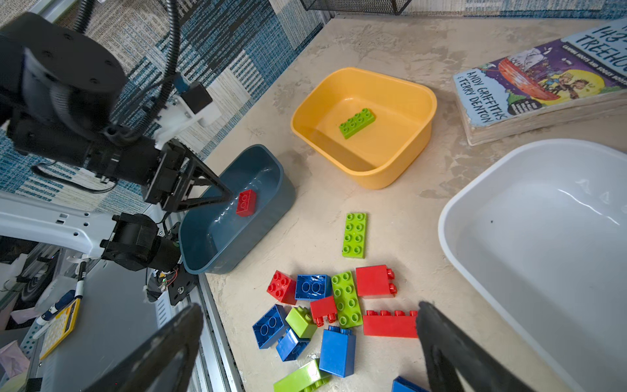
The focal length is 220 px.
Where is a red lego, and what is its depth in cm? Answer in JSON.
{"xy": [373, 278], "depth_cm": 27.8}
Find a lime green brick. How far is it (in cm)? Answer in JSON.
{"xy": [345, 293], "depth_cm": 29.6}
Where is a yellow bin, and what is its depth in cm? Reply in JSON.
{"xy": [377, 153], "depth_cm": 39.5}
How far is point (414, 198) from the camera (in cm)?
33.0
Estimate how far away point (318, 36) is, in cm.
70.6
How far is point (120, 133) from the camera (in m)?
0.24
